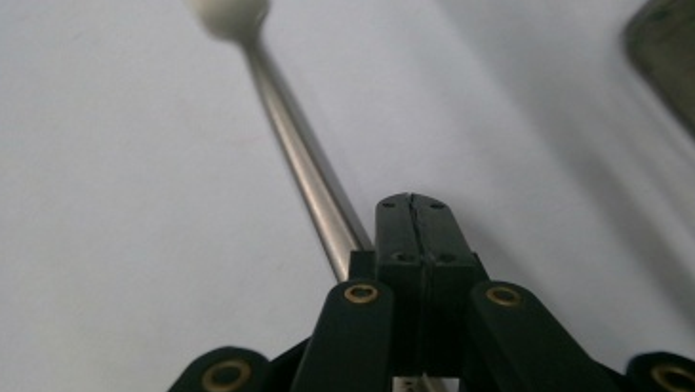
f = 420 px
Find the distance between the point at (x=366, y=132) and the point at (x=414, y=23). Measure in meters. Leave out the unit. 0.036
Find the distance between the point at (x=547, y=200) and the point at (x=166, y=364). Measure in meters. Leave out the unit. 0.112
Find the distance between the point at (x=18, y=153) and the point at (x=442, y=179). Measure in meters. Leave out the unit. 0.134
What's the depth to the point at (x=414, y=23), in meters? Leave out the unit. 0.121
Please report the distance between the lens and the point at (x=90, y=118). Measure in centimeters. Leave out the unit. 13.5
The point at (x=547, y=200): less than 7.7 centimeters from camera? no
